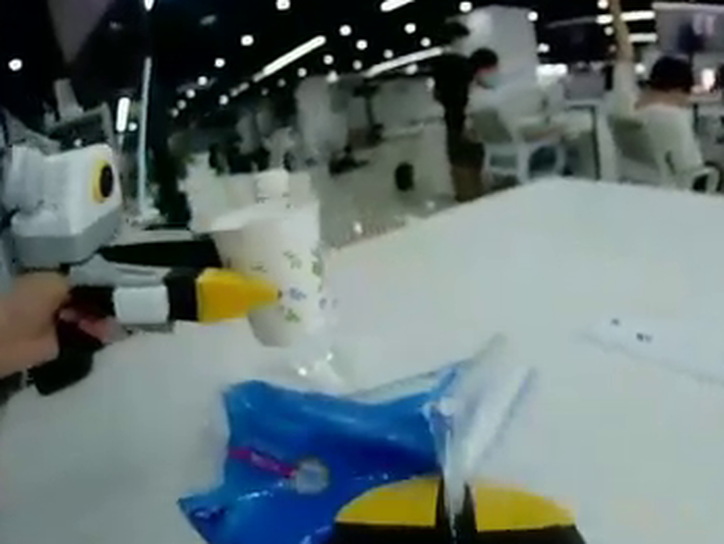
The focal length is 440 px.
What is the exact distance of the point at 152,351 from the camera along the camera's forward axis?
1.663 ft

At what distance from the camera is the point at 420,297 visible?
1.611 feet

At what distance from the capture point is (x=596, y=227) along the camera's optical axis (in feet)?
1.946

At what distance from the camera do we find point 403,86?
16.093 ft

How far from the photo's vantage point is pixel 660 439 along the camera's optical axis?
0.208 m

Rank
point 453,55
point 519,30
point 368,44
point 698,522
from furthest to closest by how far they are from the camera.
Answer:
point 368,44
point 519,30
point 453,55
point 698,522

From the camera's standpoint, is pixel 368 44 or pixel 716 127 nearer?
pixel 716 127

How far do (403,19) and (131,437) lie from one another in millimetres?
5395

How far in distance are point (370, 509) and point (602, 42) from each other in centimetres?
348.6

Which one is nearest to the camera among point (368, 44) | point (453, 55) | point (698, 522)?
point (698, 522)

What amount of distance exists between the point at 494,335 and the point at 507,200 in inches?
21.47

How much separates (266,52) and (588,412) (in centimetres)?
563.7

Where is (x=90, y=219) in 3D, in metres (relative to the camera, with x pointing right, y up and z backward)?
(-0.169, 0.033, -0.232)

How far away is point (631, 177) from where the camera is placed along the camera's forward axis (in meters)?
2.015

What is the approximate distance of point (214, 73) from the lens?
5.053m

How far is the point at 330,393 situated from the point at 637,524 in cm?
25.0

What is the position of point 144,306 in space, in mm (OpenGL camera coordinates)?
(-122, -17, -223)

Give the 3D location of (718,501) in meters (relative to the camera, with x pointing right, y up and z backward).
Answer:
(0.181, -0.123, -0.150)

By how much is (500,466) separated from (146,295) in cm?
22.5

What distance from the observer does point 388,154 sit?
5103 millimetres

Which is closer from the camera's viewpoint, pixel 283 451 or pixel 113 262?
pixel 283 451

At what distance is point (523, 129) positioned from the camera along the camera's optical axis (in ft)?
8.397

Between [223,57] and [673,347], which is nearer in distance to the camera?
[673,347]
